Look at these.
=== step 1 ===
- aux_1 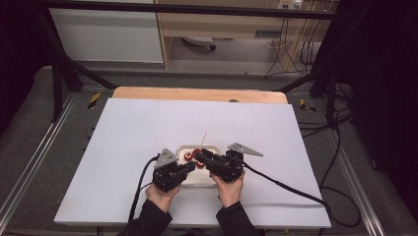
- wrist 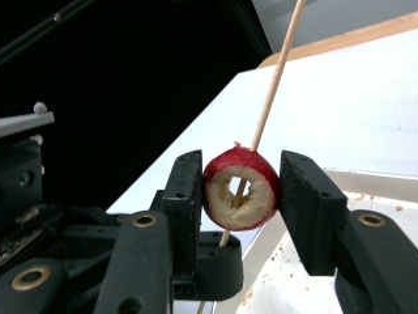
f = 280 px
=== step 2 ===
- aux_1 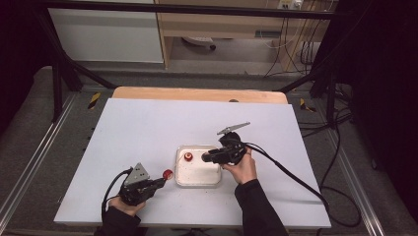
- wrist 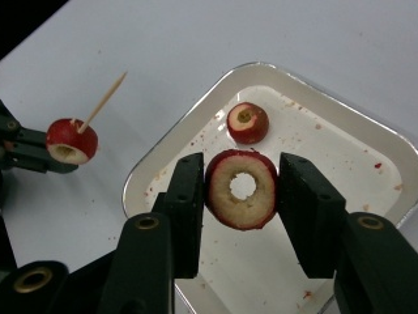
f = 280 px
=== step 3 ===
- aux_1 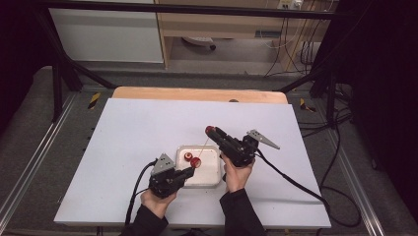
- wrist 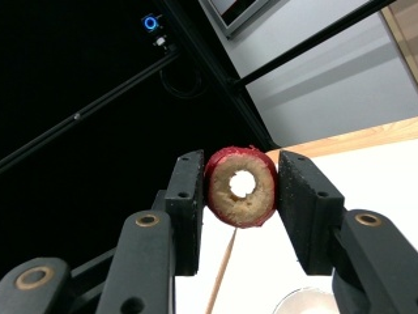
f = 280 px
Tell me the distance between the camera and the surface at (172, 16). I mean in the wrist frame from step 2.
12.2 in

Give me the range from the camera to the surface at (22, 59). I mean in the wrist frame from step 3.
47.3 in

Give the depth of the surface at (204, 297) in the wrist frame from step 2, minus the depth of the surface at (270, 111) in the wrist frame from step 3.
-67.7 in

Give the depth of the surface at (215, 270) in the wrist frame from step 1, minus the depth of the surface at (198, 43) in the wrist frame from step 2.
-6.4 in

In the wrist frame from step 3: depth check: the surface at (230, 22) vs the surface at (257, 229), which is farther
The surface at (230, 22)

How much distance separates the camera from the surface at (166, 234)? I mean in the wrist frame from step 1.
2.5 in

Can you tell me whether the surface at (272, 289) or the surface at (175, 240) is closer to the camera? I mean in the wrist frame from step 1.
The surface at (175, 240)

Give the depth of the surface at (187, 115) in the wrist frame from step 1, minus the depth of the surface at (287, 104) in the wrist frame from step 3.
-10.2 in

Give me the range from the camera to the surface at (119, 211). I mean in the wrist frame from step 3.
53.4 in

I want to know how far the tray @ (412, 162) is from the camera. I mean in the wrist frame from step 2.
5.8 in

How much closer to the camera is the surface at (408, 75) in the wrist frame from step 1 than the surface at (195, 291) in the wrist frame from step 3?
4.1 in

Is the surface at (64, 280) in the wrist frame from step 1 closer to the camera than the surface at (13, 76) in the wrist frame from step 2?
Yep

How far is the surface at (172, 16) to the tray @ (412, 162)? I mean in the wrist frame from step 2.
10.6 in

